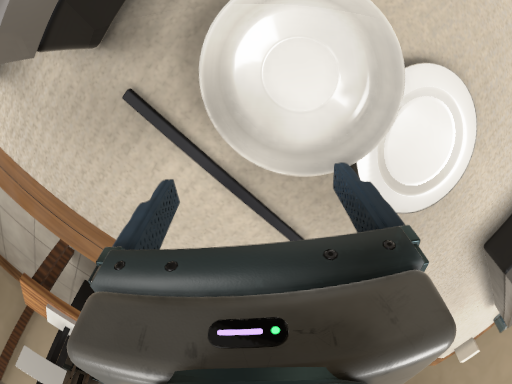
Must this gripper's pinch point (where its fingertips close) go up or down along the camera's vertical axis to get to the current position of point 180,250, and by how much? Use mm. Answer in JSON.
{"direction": "down", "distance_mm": 26}

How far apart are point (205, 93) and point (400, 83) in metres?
0.152

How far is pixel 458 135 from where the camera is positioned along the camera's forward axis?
20.9cm

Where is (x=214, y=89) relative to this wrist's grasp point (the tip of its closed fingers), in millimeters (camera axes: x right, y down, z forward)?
(-30, -71, 4)

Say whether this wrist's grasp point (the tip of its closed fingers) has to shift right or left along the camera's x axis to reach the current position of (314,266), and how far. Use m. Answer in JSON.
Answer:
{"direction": "right", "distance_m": 0.018}

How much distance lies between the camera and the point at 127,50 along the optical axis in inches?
6.86

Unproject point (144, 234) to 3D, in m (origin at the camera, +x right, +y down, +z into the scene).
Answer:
(-0.057, 0.022, 0.112)

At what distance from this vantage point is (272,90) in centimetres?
19.5

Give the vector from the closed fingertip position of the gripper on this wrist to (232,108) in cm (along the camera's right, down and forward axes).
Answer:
(-1.8, -6.3, 2.5)

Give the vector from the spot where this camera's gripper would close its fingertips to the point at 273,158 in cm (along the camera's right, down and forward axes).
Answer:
(1.6, -2.2, 3.2)

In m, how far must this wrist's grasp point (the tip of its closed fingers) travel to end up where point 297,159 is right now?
0.057

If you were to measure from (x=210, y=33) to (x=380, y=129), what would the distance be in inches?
5.98

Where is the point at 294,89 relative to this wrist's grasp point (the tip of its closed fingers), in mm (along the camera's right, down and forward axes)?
(35, -83, 30)

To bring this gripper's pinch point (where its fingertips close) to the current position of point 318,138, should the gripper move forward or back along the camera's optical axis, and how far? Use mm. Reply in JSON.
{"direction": "forward", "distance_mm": 44}

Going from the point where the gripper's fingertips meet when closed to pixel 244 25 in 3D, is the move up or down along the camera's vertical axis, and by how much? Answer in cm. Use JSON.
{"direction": "up", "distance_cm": 12.4}

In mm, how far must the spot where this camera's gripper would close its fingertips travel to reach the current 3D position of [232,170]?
82

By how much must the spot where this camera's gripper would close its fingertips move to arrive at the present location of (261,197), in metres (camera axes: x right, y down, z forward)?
(0.007, 0.012, 0.094)

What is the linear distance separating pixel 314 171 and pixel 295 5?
0.457 feet

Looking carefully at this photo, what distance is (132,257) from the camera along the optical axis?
0.248 ft

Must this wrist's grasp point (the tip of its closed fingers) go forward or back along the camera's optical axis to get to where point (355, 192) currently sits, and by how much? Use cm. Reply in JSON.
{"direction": "back", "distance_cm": 4.1}
